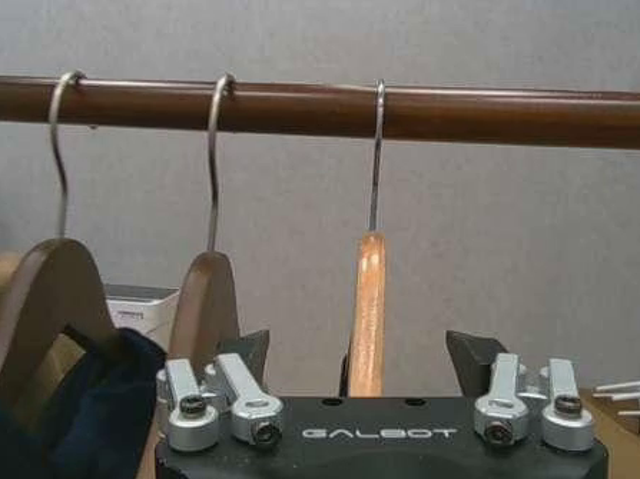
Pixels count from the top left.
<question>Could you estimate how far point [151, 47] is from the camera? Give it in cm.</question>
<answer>189.0 cm</answer>
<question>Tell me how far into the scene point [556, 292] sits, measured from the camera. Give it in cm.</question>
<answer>194.7 cm</answer>
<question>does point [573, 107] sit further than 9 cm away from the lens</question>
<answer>Yes</answer>
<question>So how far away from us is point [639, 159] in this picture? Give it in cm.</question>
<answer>191.4 cm</answer>
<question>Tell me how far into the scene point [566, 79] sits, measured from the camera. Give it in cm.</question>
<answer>191.3 cm</answer>
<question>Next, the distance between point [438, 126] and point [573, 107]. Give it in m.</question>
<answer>0.056 m</answer>
